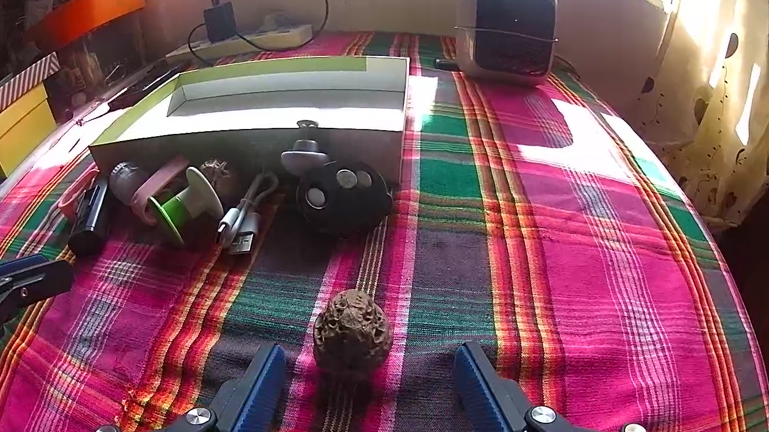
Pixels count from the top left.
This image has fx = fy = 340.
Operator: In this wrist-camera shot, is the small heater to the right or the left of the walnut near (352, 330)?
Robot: Right
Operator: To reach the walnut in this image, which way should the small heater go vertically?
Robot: Down
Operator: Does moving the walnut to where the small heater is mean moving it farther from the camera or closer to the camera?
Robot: Farther
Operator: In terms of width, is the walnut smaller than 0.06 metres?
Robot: Yes
